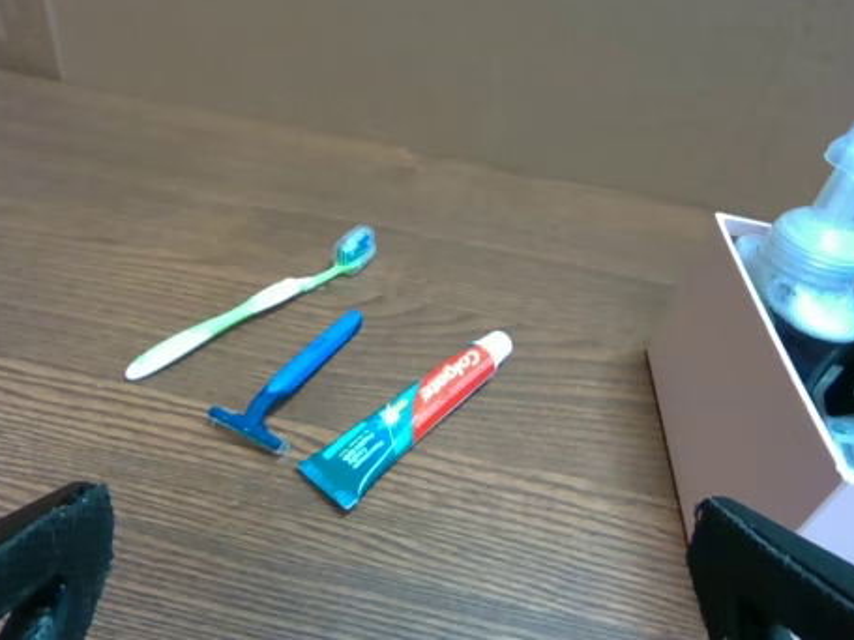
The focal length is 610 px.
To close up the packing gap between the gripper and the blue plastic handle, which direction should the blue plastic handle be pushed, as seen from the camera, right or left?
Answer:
right
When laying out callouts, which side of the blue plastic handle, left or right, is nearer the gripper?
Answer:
right
